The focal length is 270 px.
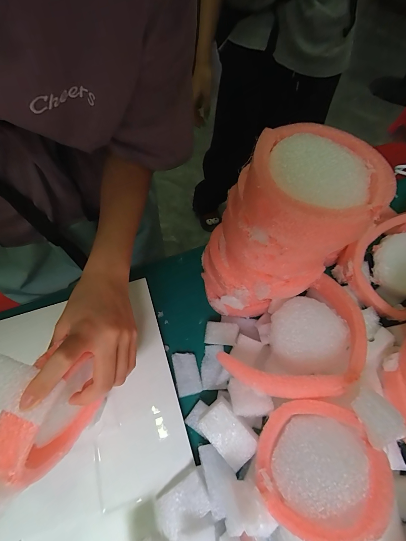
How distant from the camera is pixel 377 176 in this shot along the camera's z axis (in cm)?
18.1

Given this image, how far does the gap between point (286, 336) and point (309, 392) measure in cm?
5.5

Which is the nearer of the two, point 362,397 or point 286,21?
point 362,397

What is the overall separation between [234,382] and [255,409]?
3.0 centimetres

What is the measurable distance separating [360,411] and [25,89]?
0.337m

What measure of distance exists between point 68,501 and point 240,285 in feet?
0.843

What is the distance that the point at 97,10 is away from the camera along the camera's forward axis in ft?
0.585

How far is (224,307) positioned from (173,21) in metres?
0.272

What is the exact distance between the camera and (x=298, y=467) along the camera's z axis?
0.214m

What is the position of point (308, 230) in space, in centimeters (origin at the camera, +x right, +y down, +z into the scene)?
(6.5, -2.4, 16.4)

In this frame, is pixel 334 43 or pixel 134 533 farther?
pixel 334 43

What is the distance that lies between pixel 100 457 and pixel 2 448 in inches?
4.53

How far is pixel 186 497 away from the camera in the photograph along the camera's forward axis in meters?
0.234

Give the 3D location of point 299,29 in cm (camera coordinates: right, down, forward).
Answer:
(20.9, -52.0, 57.2)

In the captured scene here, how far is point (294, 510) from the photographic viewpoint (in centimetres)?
19.9

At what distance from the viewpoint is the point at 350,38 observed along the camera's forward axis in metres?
0.631

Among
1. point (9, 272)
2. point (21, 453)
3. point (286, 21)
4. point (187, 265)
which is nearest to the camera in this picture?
point (21, 453)

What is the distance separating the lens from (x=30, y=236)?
0.421m

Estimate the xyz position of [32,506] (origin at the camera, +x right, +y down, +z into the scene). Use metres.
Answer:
(-0.157, 0.217, 0.244)

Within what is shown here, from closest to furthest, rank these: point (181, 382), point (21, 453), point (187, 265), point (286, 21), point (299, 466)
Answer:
point (21, 453)
point (299, 466)
point (181, 382)
point (187, 265)
point (286, 21)

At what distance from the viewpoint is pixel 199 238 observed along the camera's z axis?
1353 mm

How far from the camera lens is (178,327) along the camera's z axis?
341mm

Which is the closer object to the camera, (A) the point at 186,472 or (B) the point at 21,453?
(B) the point at 21,453
